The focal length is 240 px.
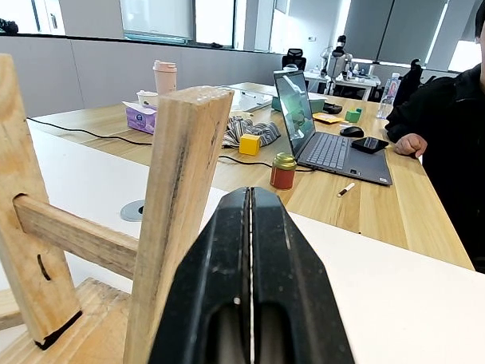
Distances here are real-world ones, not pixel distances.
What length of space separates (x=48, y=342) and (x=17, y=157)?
0.165m

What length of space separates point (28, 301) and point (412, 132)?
1.007 metres

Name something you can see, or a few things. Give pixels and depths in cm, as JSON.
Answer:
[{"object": "wooden desk", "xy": [385, 214], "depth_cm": 50.1}]

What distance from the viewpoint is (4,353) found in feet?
0.688

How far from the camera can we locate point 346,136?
989mm

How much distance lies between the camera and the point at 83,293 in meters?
0.264

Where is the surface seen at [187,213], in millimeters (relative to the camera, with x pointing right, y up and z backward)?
(-28, -16, -125)

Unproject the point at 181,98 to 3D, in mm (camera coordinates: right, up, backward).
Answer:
(-24, 33, -97)

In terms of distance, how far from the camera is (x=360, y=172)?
25.95 inches

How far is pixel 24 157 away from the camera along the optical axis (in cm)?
17.4

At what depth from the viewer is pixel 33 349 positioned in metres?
0.213

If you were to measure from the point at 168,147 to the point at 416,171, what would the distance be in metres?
0.848

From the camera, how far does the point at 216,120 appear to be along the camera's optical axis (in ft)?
0.385

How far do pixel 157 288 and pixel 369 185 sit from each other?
0.610 metres

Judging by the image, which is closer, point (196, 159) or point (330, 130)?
point (196, 159)

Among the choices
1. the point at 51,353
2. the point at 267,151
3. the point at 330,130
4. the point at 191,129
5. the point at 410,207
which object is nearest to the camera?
the point at 191,129

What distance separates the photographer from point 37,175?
184 millimetres
